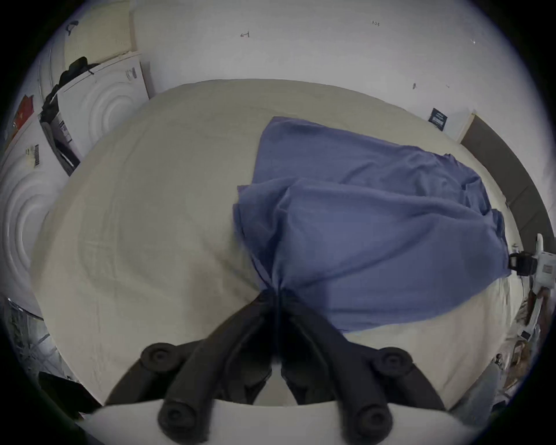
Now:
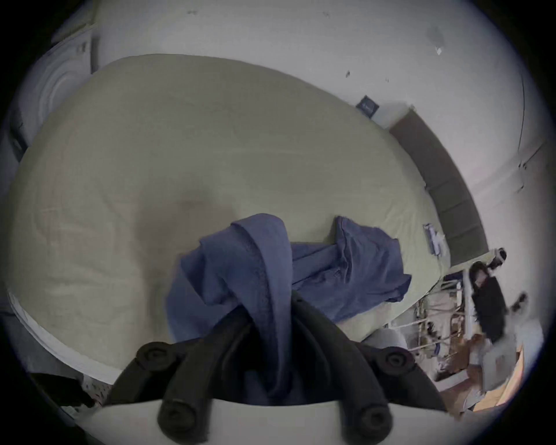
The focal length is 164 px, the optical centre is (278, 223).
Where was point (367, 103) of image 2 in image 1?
[436, 116]
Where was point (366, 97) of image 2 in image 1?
[434, 109]
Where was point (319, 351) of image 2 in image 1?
on the gripper
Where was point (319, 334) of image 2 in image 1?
on the gripper
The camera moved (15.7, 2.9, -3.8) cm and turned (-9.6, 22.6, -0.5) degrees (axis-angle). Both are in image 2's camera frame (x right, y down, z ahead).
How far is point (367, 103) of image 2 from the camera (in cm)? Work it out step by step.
Match in image 1: (436, 116)
Lens distortion: too large to triangulate
Estimated depth: about 87.9 cm
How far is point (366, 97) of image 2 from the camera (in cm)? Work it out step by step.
Match in image 1: (434, 109)
Lens distortion: too large to triangulate
Estimated depth: about 83.3 cm
